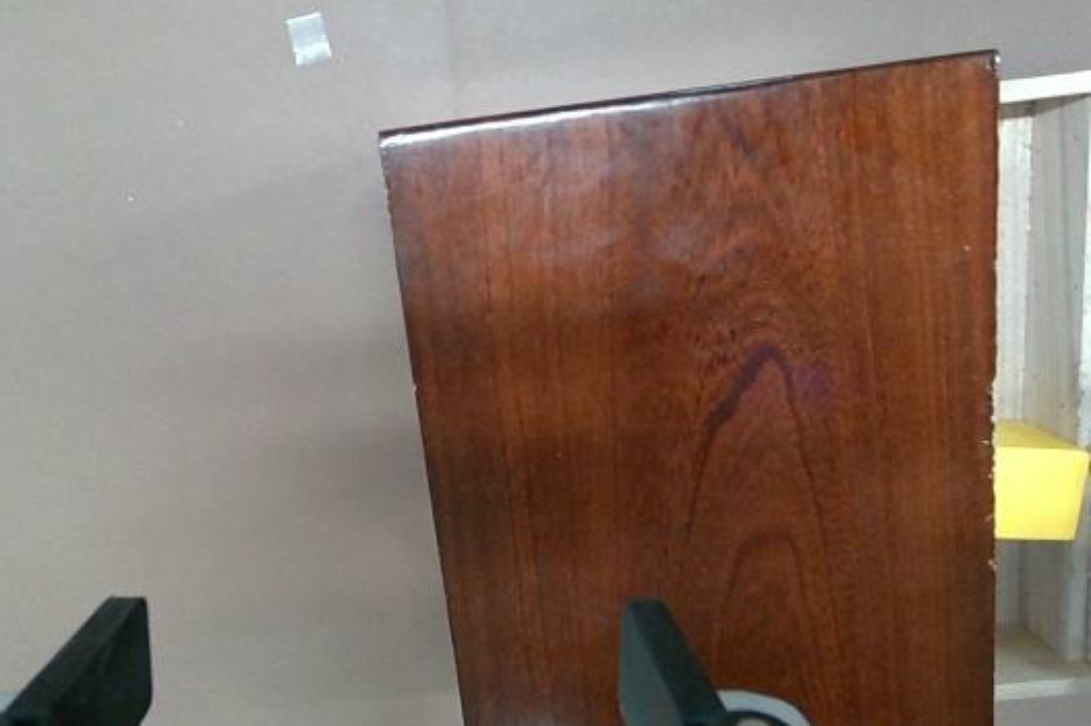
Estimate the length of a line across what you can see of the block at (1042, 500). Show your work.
Physical span ≈ 5.9 cm
Opposite edges: (1042, 429), (1042, 540)
Span in the image = 540 − 429 = 111 px
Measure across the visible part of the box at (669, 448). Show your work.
Physical span ≈ 25.2 cm
Opposite edges: (430, 481), (990, 406)
Span in the image = √((990 − 430)² + (481 − 406)²) = 565 px
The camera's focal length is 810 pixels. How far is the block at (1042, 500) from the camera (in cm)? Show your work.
Distance = focal length × physical span ÷ span in the image = 810 × 5.9 ÷ 111 = 43.1 cm
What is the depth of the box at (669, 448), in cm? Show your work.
Distance = focal length × physical span ÷ span in the image = 810 × 25.2 ÷ 565 = 36.1 cm
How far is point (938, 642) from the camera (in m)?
0.38
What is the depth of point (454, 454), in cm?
36.9
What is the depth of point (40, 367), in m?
0.59
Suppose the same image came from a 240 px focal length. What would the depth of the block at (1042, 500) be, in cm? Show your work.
Distance = focal length × physical span ÷ span in the image = 240 × 5.9 ÷ 111 = 12.8 cm
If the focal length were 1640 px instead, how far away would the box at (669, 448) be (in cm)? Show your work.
Distance = focal length × physical span ÷ span in the image = 1640 × 25.2 ÷ 565 = 73.1 cm
